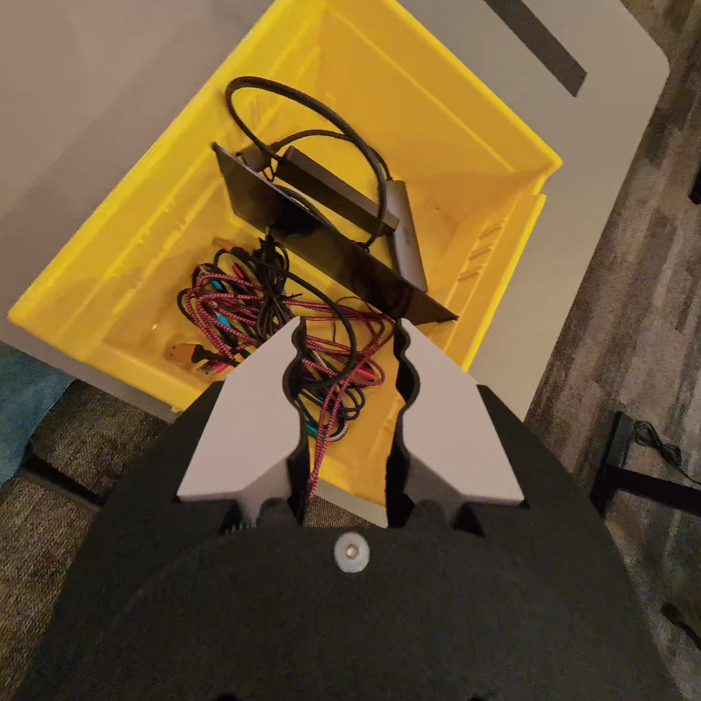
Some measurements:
Would you say the surface at x=685, y=84 or the black flat plate near x=326, y=242 is farther from the camera?
the surface at x=685, y=84
Would you say the surface at x=605, y=362 or the yellow bin near x=379, y=95 is farther from the camera?
the surface at x=605, y=362
Would you say the surface at x=52, y=68 or the surface at x=667, y=3 is farther from the camera?
the surface at x=667, y=3
Would you say the surface at x=528, y=563 or the surface at x=45, y=191 is farther from the camera?
the surface at x=45, y=191
What's the camera's distance to the surface at x=650, y=203? Use centimeters. Roughly is fine.
146 cm
